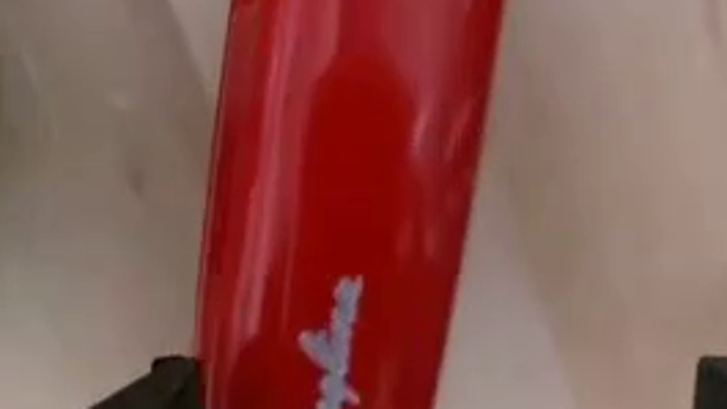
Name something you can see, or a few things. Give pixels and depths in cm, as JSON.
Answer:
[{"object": "red stapler", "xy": [358, 160], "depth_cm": 11.2}]

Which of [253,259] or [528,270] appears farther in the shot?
[528,270]

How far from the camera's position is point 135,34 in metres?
0.16

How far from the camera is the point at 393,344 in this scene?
4.54 inches

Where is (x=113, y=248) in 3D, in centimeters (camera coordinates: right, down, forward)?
(-4.7, 0.8, 16.9)

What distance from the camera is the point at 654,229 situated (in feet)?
0.58

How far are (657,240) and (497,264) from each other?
3.3 centimetres

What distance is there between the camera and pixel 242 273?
0.11 m

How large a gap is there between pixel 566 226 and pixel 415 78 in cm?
7.4

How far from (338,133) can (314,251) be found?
0.050ft

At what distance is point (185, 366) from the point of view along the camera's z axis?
0.10 meters

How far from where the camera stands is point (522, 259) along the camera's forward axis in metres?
0.18

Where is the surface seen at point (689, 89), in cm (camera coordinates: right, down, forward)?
(6.4, -2.2, 17.3)

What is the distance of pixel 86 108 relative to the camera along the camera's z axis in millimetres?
164

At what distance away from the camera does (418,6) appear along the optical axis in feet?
0.37

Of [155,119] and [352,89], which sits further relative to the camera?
[155,119]
